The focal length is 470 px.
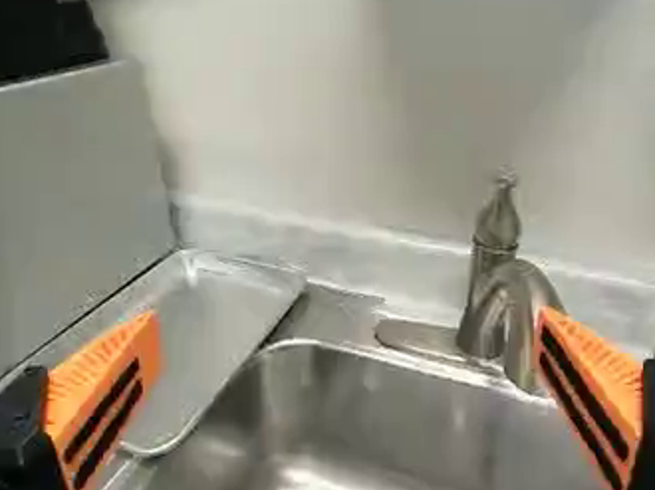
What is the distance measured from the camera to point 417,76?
55.9 centimetres

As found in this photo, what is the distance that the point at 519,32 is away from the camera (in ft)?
1.625

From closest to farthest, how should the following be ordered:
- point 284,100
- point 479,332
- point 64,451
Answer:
point 64,451, point 479,332, point 284,100

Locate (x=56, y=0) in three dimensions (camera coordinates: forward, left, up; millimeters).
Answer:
(530, 307, 276)

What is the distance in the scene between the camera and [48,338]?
1.930ft

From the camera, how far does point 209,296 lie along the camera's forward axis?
699 millimetres

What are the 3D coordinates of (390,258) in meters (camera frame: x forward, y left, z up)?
(0.666, -0.088, -0.020)

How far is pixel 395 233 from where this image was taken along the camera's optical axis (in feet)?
2.181

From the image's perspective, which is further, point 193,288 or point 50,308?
point 193,288

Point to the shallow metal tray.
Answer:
(203, 332)

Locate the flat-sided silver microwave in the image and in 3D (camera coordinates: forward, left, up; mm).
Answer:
(18,217), at (516, 328, 30)

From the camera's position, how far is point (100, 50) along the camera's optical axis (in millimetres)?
602

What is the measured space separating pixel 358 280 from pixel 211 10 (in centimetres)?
42.4

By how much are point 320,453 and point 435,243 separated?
32.4 centimetres

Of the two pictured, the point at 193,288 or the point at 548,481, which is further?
the point at 193,288

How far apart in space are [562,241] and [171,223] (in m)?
0.588

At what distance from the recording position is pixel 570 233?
0.579 metres

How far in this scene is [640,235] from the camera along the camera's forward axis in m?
0.547

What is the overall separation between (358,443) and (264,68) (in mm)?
513
